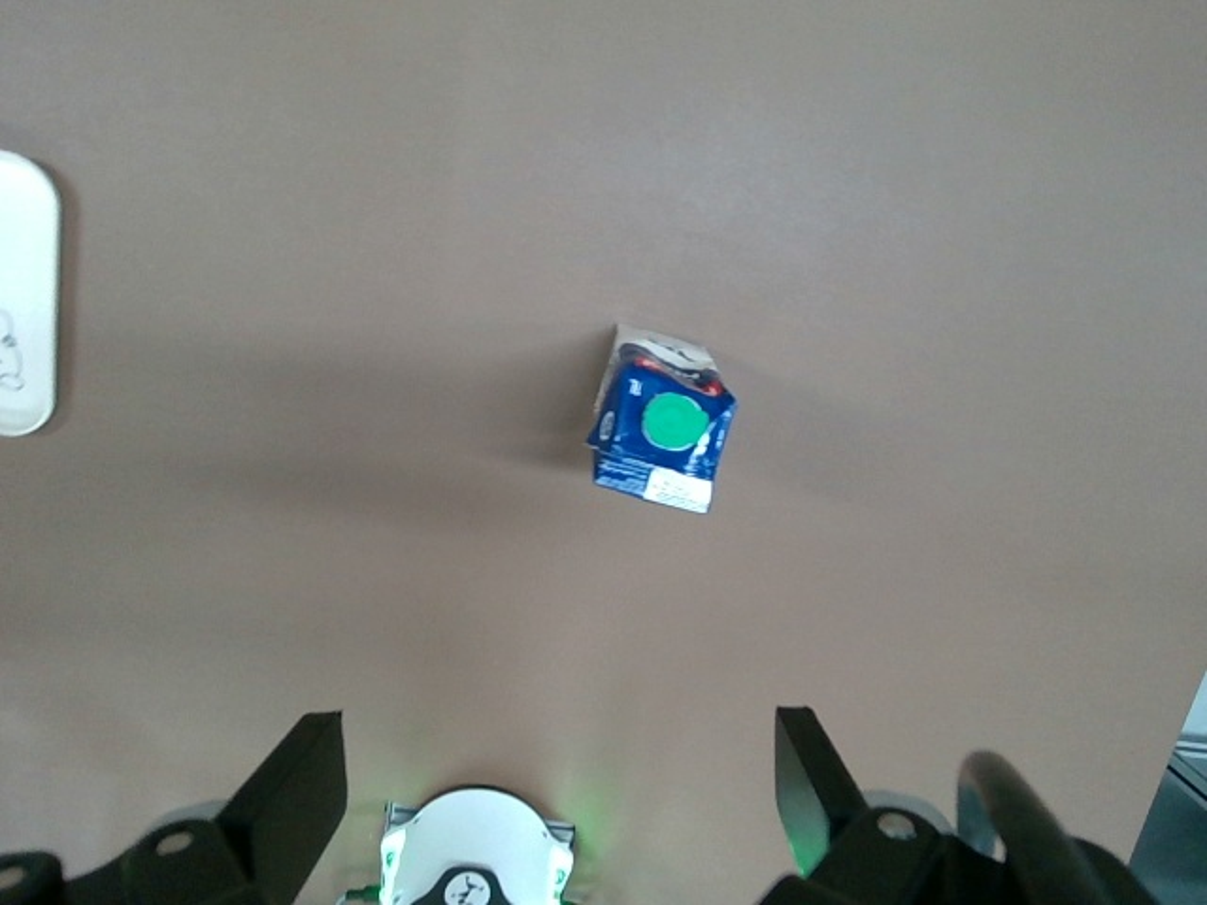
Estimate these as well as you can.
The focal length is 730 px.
**Am I right that the green cap is wider than 16 millimetres?**
yes

**Depth to the green cap, please. Roughly is fine. Say it as you would aloud.**
four hundred nineteen millimetres

